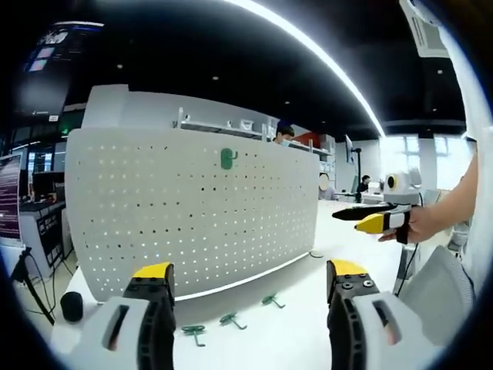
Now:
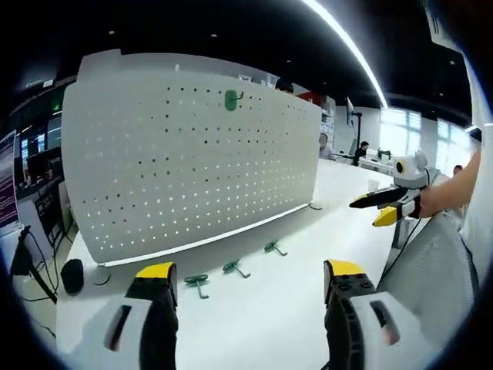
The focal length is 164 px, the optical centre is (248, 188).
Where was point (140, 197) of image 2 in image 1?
[140, 250]
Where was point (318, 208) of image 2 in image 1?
[319, 256]
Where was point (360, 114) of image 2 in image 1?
[359, 150]
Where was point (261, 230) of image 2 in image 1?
[260, 283]
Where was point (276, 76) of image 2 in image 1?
[276, 119]
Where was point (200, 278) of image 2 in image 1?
[197, 328]
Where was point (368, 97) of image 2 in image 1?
[366, 130]
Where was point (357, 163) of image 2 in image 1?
[359, 200]
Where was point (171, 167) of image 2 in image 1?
[169, 225]
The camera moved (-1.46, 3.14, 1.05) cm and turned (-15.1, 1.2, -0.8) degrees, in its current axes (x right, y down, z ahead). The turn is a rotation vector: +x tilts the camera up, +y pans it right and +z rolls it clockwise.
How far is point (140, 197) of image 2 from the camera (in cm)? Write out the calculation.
Same point in image 1: (140, 250)
Lens distortion: too large to triangulate
Estimated depth ≈ 25.1 cm
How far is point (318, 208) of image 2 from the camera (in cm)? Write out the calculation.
Same point in image 1: (319, 256)
Lens distortion: too large to triangulate
Estimated depth ≈ 57.0 cm
